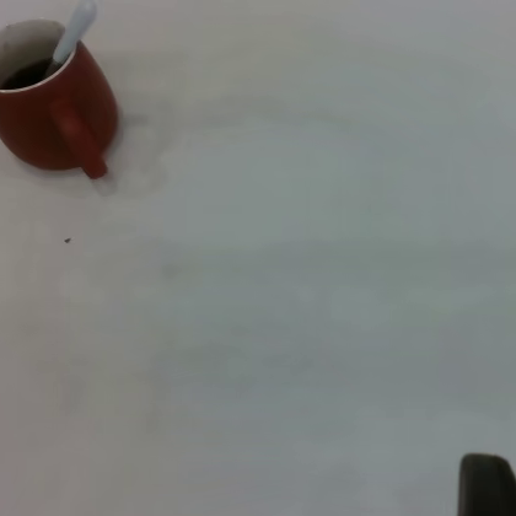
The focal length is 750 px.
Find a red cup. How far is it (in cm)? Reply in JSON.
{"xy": [58, 123], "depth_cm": 55.3}
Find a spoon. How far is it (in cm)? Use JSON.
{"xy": [69, 39], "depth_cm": 55.1}
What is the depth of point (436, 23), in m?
0.678
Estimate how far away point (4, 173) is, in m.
0.610
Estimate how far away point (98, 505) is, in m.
0.477
